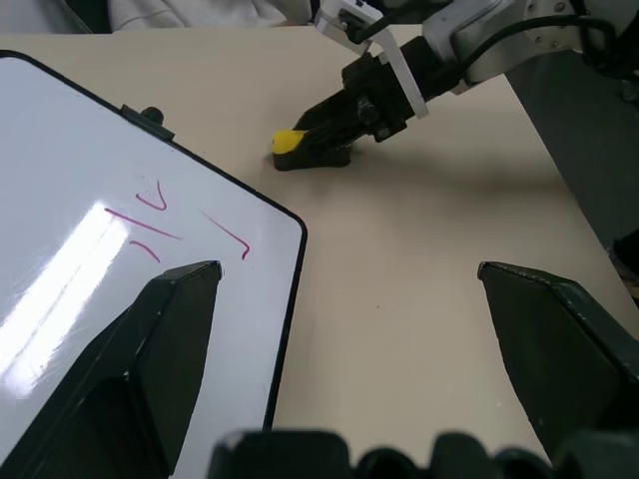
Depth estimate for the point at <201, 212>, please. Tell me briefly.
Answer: Looks like 222 mm.
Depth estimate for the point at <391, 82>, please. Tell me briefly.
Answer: Looks like 285 mm.
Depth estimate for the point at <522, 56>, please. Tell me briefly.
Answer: Looks like 273 mm.
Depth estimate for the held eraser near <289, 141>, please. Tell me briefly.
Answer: Looks like 324 mm.
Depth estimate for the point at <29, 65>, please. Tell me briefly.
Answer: Looks like 205 mm.
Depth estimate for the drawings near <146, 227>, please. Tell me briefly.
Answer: Looks like 196 mm.
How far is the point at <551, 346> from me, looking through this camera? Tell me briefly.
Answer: About 73 mm.
